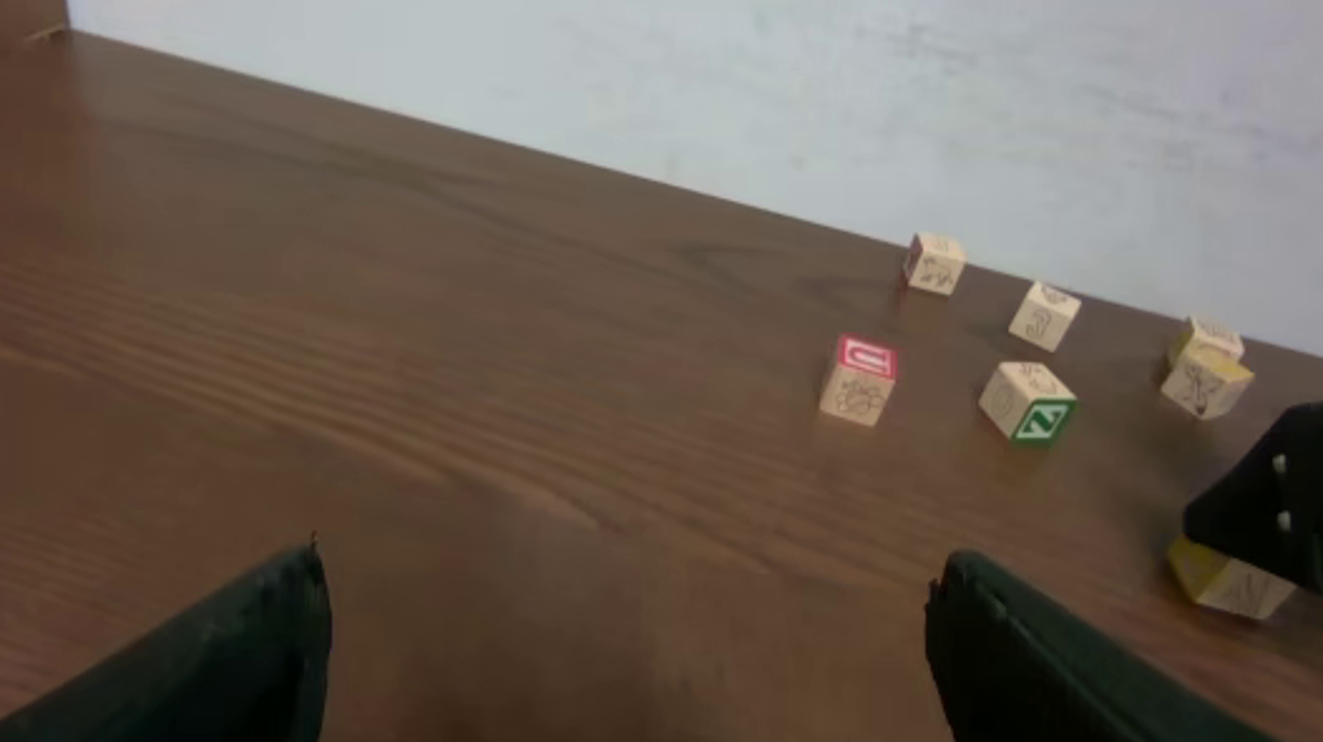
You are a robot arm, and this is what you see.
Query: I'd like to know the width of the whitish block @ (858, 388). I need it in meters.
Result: 0.031
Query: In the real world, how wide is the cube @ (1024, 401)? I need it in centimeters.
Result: 4.7
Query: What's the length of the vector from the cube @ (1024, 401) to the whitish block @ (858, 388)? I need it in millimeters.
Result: 90
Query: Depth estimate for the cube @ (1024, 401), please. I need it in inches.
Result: 16.5
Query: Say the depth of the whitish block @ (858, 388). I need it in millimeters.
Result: 408
